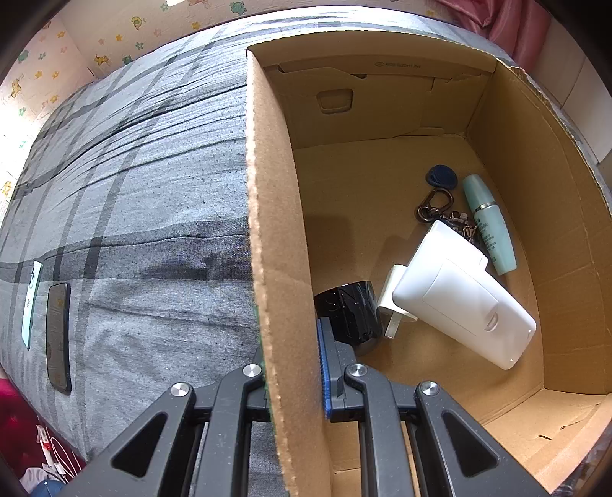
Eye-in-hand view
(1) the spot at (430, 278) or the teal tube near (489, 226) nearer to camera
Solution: That's the spot at (430, 278).
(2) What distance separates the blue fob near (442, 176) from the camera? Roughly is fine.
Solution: Looks like 7 in.
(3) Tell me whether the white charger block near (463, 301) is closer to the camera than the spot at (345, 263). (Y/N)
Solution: Y.
